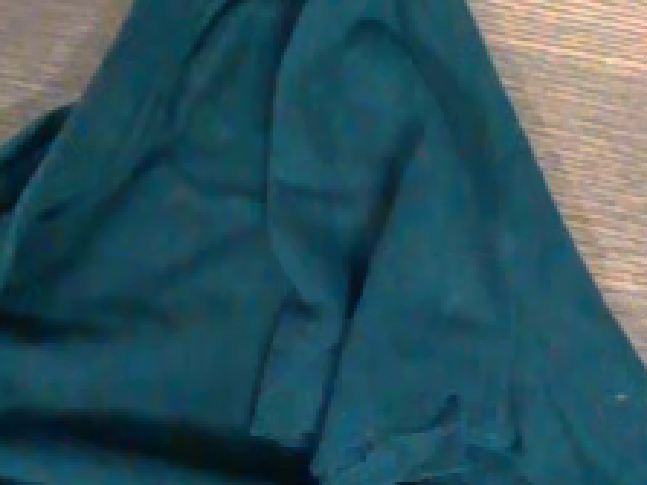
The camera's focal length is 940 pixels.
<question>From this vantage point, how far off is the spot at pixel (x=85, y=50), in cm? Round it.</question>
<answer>33 centimetres</answer>
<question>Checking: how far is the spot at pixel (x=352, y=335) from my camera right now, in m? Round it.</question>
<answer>0.30 metres</answer>
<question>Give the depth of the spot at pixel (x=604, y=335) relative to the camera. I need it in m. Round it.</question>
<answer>0.29 metres</answer>
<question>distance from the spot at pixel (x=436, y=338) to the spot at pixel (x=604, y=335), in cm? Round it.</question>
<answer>5 centimetres</answer>
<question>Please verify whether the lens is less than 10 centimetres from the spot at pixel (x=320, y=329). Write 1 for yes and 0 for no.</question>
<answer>0</answer>
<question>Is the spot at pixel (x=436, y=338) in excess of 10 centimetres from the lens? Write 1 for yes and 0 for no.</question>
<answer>1</answer>
